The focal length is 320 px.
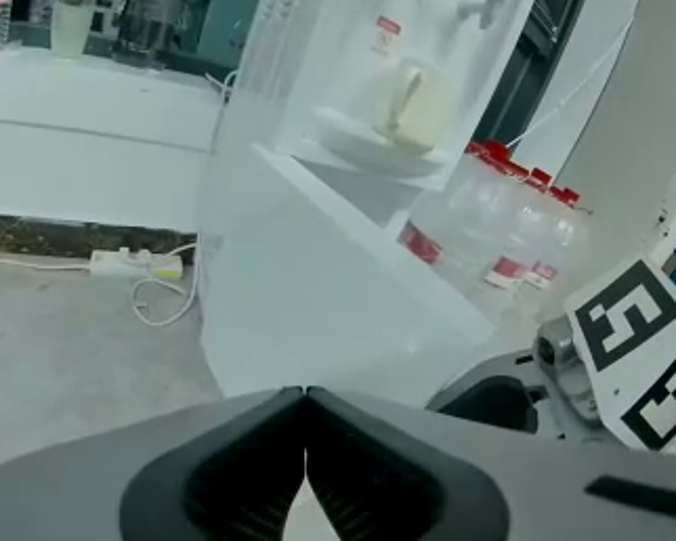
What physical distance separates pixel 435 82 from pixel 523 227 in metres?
0.707

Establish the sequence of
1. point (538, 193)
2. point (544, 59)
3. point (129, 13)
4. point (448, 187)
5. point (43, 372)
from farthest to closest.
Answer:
point (544, 59) → point (538, 193) → point (448, 187) → point (129, 13) → point (43, 372)

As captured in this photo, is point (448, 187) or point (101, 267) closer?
point (101, 267)

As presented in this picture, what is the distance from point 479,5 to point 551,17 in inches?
52.02

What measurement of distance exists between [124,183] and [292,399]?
0.587 metres

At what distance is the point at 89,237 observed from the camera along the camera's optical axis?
525 mm

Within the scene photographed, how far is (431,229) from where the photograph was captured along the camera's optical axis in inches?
28.95

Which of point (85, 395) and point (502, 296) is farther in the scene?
point (502, 296)

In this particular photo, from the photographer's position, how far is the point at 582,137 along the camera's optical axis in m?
1.095

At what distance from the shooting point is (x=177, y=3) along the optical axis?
45.7 cm

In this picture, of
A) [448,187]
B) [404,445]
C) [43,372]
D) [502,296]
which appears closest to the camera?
[404,445]

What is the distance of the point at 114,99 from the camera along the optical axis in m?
0.405

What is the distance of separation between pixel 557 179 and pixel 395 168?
120.7cm

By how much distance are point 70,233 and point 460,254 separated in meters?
0.858

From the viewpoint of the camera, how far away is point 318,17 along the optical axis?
245 mm

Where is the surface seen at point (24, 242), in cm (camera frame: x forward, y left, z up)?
(46.0, 62.5, 3.7)

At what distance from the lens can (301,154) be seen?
334 millimetres

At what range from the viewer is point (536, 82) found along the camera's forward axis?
1.184 metres

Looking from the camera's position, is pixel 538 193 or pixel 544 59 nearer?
pixel 538 193

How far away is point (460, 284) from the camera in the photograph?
0.800 m

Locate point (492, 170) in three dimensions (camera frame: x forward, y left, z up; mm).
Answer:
(674, -356, 219)

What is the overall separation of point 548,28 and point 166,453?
5.597ft

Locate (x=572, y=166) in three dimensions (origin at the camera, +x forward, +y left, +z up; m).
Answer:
(1.148, -0.990, 0.402)
